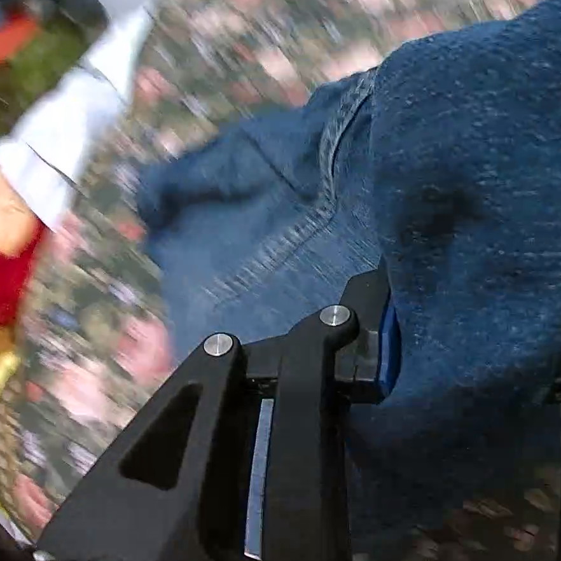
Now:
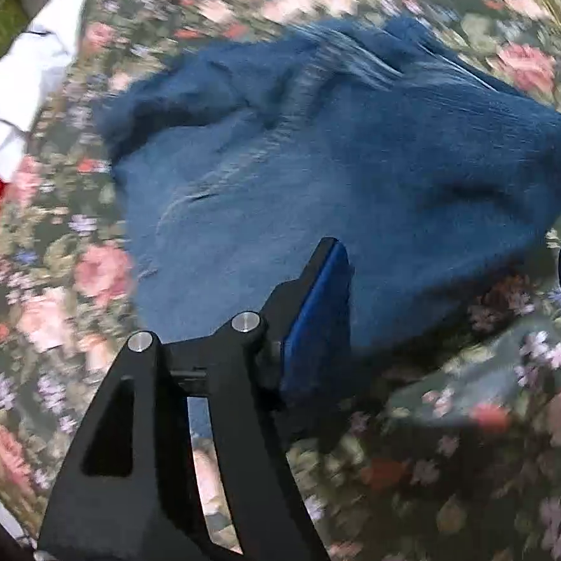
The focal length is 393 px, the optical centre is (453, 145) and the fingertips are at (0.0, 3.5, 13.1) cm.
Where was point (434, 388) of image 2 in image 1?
[517, 521]
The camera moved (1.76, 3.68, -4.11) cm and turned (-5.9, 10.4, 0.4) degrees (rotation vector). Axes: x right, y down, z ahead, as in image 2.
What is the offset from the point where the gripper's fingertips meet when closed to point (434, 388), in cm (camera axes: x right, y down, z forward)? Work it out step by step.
Match in image 1: (517, 521)
Lens distortion: too large to triangulate
Estimated depth ≈ 18.0 cm
Right of the camera ≈ -1.1 cm
Down from the camera ≈ 13.0 cm
Offset = (right, down, depth) - fingertips = (-1.1, 13.0, 18.0) - (0.0, 3.5, 13.1) = (-1.1, 9.5, 4.9) cm
Between the fingers? no
